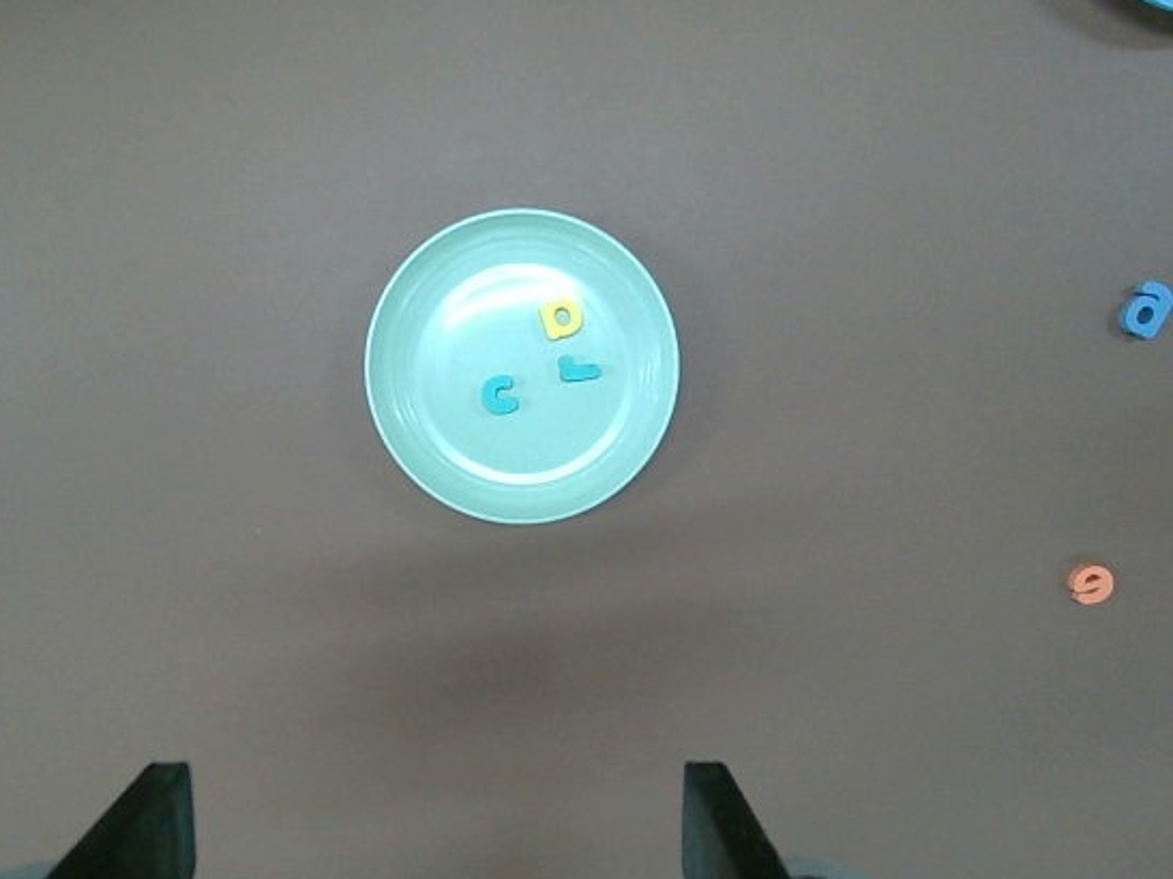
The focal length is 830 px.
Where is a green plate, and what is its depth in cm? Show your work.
Location: (522, 339)
Edge pixels: (365, 366), (678, 366)
Size in pixels = 678 - 365 = 313 px
Actual size ≈ 19.8 cm
Distance = focal length · actual size / size in pixels = 830 · 19.8 / 313 = 52.5 cm
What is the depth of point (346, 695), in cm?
58.2
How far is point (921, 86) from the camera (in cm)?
51.6
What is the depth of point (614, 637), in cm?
56.9
